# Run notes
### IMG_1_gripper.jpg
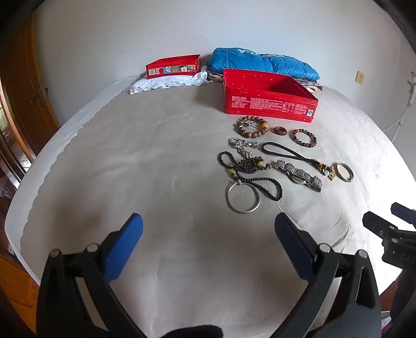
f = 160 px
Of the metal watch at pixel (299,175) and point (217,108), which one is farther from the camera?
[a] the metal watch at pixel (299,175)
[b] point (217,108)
[b] point (217,108)
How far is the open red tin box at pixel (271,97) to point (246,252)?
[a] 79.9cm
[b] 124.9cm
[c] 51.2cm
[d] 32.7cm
[d] 32.7cm
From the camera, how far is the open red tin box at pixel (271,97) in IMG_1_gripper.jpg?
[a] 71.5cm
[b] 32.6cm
[b] 32.6cm
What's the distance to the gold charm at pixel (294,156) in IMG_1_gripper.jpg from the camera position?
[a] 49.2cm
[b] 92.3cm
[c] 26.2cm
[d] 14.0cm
[c] 26.2cm
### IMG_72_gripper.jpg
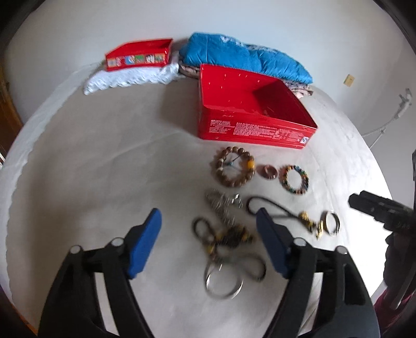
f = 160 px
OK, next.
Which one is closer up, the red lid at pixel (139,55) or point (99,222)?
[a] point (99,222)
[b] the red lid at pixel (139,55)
[a] point (99,222)
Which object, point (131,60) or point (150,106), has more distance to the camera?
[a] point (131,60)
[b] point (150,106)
[a] point (131,60)
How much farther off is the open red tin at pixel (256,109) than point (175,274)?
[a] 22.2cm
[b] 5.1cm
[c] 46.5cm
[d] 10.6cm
[a] 22.2cm
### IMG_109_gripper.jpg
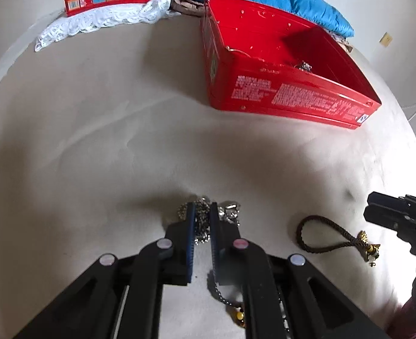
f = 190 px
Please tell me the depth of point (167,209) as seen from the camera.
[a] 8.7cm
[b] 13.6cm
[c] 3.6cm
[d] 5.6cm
[b] 13.6cm
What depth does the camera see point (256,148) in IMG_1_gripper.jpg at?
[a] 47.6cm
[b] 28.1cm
[b] 28.1cm
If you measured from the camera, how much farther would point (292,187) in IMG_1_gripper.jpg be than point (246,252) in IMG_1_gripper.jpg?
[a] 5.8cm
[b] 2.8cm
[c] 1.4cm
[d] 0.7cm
[a] 5.8cm
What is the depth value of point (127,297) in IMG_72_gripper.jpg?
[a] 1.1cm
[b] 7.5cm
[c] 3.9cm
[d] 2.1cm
[c] 3.9cm
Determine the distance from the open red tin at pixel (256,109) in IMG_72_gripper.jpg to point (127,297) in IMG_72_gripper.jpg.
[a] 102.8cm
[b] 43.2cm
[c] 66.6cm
[b] 43.2cm
